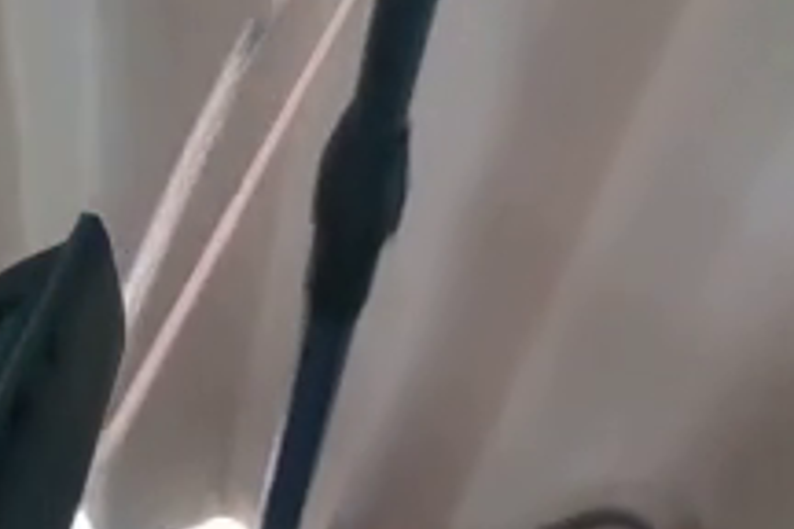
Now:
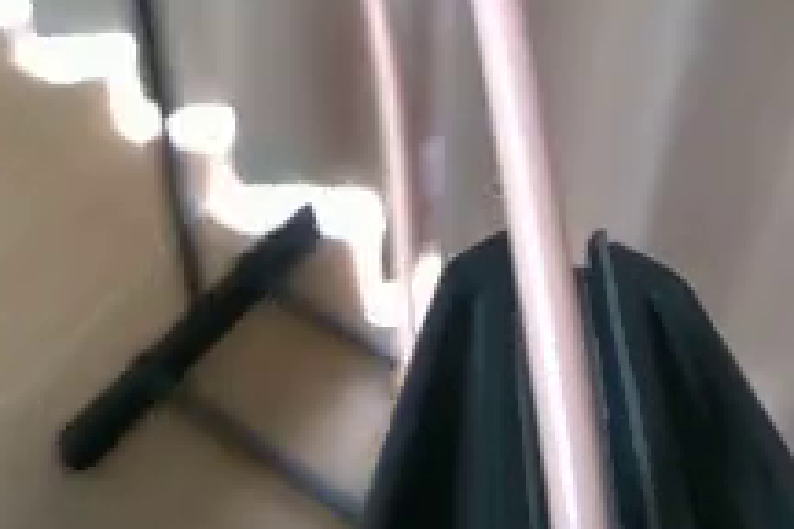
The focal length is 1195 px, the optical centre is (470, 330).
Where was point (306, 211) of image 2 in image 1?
out of view
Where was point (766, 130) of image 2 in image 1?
out of view
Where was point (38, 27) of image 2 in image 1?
out of view
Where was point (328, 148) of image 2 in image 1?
out of view
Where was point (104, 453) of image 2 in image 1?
out of view
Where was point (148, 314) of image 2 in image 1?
out of view
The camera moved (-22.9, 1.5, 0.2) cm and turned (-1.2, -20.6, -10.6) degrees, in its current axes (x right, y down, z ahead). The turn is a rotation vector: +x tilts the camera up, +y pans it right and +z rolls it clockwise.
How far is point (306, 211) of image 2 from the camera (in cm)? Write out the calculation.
Match in image 1: out of view, so can't triangulate
Depth by eye ≈ 127.1 cm
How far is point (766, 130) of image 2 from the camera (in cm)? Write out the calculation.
Match in image 1: out of view, so can't triangulate
Depth by eye ≈ 85.5 cm
